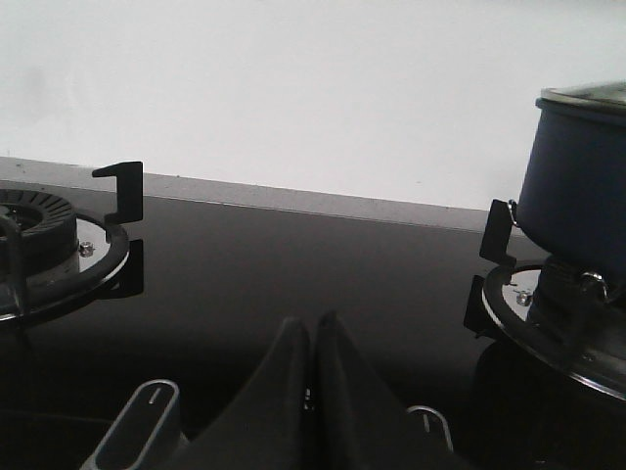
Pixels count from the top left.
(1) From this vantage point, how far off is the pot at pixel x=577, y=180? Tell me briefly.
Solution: Estimated at 26.8cm.
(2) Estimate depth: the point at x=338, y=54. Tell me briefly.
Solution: I'd say 52.9cm.
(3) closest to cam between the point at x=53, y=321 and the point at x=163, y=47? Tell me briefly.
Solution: The point at x=53, y=321, by the look of it.
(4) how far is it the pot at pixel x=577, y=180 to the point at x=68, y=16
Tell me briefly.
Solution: About 51.9cm apart.
